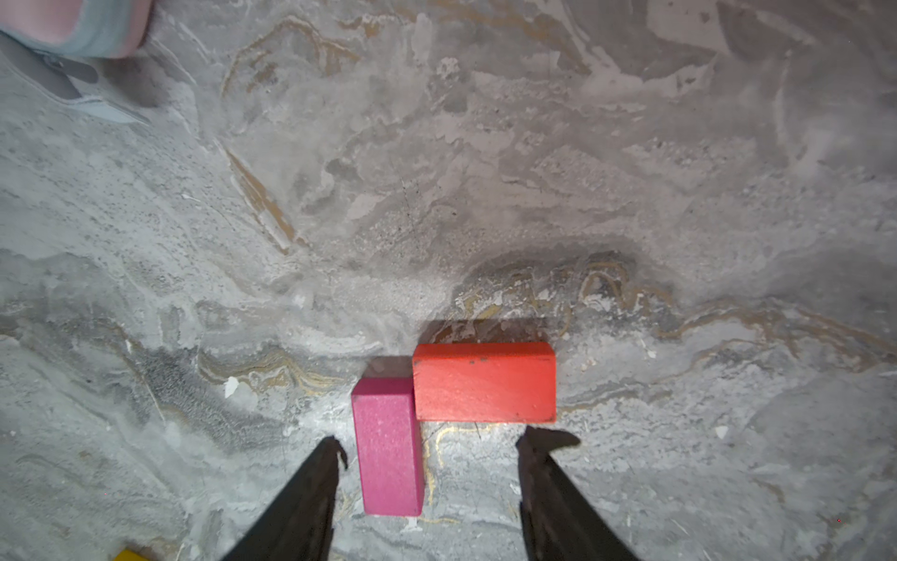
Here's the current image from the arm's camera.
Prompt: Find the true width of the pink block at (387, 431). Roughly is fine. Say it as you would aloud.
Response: Thirty millimetres.

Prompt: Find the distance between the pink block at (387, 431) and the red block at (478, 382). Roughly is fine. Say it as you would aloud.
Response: Forty-seven millimetres.

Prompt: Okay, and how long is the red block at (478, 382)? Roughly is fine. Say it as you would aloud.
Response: Fifty-nine millimetres.

